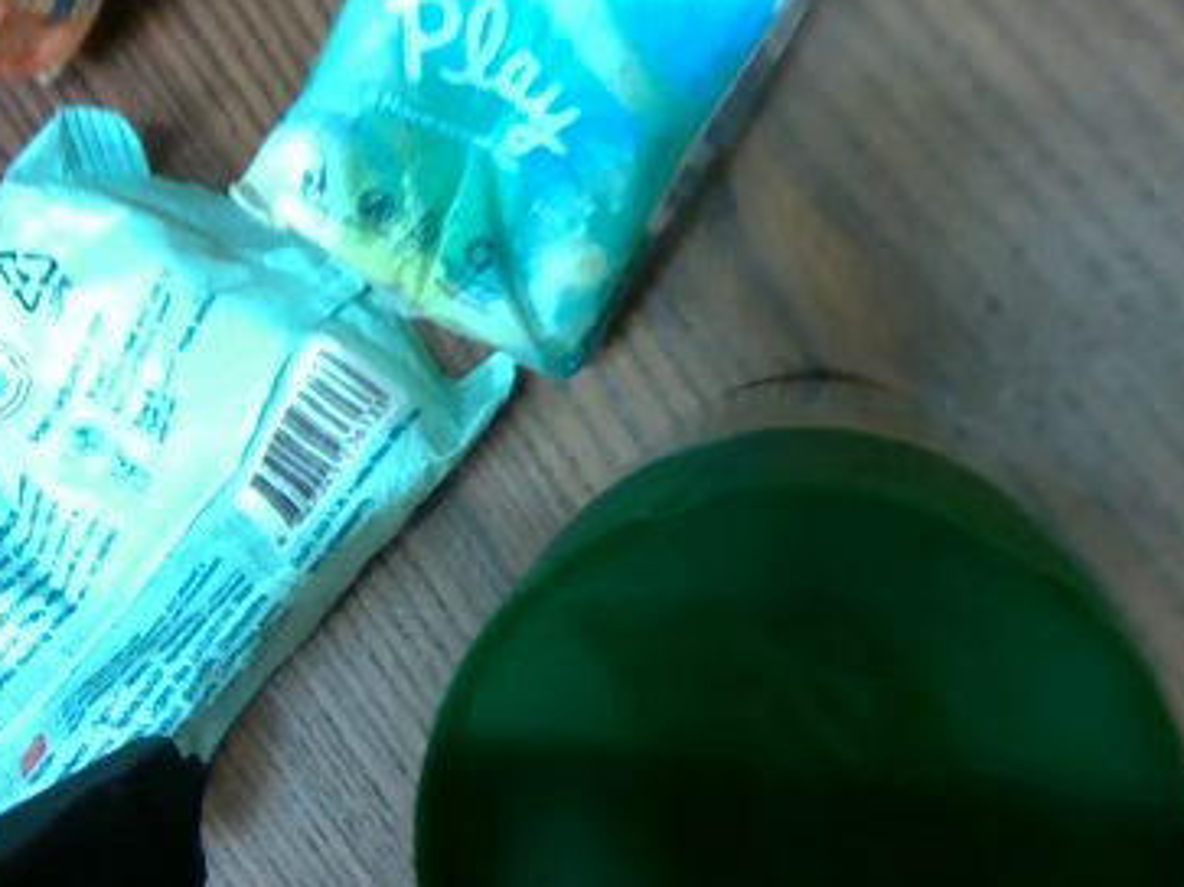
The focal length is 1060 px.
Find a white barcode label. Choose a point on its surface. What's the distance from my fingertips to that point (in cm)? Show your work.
Where the fingertips would meet: pixel (725, 801), depth ≈ 9.5 cm
White barcode label: pixel (340, 402), depth ≈ 15.1 cm
Ahead = object depth − fingertip depth = 15.1 − 9.5 = 5.6 cm
Right of the fingertips ≈ -5.5 cm
Down from the fingertips ≈ -3.6 cm
Total distance = √(ahead² + right² + down²) = √(5.6² + (-5.5)² + (-3.6)²) = 8.6 cm
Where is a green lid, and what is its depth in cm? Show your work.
Location: (807, 781)
Edge pixels: (438, 717), (1169, 717)
Apparent span = 1169 − 438 = 731 px
Physical span ≈ 5.9 cm
Distance = focal length × physical span / apparent span = 1060 × 5.9 / 731 = 8.6 cm
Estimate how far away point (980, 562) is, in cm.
8.2
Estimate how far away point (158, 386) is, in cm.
15.3
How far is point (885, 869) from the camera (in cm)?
8.3
